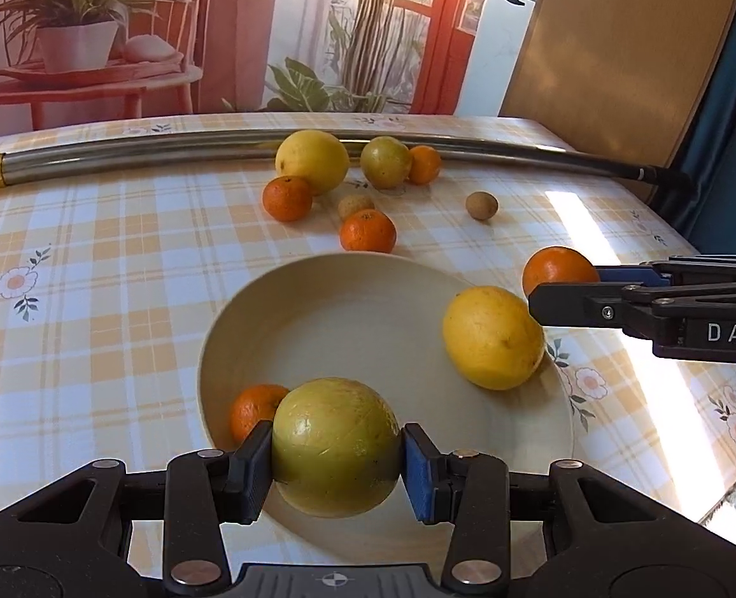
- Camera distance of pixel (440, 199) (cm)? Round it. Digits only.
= 44
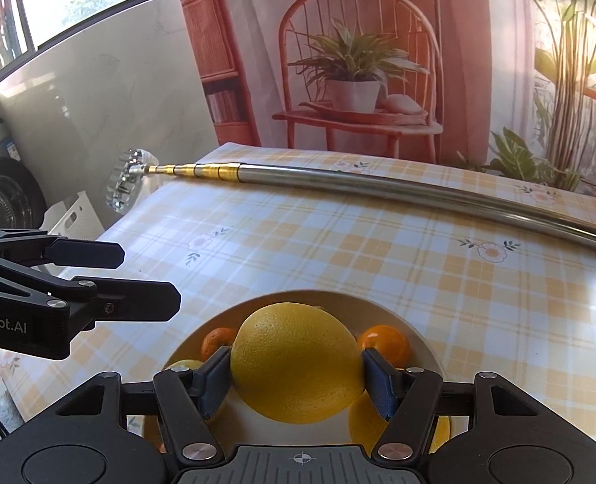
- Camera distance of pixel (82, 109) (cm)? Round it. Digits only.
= 112
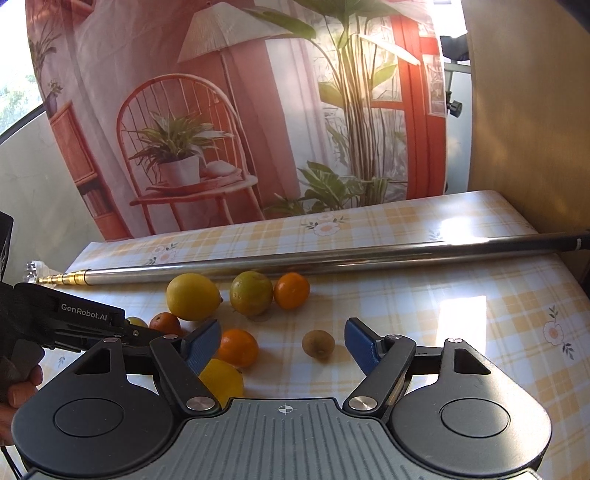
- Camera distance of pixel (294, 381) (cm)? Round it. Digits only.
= 23
